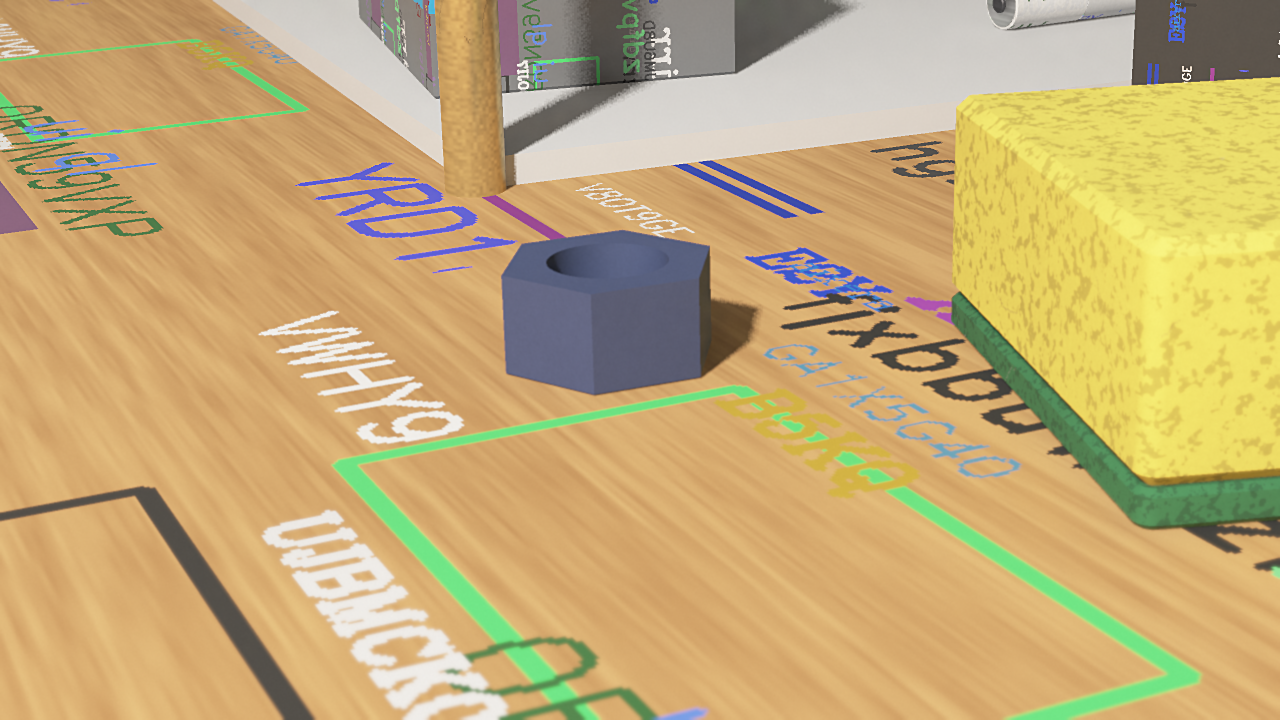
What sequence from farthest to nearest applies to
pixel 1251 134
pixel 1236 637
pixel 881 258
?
pixel 881 258
pixel 1251 134
pixel 1236 637

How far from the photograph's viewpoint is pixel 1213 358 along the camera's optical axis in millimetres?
279

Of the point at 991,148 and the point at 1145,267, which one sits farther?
the point at 991,148

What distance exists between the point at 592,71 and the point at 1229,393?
10.85 inches

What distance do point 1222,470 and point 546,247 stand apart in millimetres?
125

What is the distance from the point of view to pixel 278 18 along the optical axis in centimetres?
63.4

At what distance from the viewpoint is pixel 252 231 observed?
43.9 cm

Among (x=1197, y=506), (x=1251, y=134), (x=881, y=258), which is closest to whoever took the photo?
(x=1197, y=506)

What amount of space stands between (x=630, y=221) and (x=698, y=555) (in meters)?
0.165

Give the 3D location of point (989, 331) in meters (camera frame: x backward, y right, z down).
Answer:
(-0.349, 0.057, -0.005)

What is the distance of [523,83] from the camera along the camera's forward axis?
0.527 m

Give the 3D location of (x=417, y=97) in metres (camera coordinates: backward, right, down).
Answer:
(-0.525, -0.054, -0.064)

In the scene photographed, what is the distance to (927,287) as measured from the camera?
15.41 inches

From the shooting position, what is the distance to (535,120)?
0.498m

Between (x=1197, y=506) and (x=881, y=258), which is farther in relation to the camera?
(x=881, y=258)

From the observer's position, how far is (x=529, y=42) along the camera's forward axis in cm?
52.4

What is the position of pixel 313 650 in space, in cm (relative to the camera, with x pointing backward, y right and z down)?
(-26.0, -4.0, 3.5)

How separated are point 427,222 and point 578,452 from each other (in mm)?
135

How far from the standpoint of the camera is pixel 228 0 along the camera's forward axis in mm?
684

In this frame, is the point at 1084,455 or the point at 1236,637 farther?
the point at 1084,455

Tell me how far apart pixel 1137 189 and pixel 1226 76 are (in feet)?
0.601

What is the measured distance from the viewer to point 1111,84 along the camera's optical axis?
52.1 centimetres

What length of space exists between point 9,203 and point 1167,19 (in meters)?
0.255
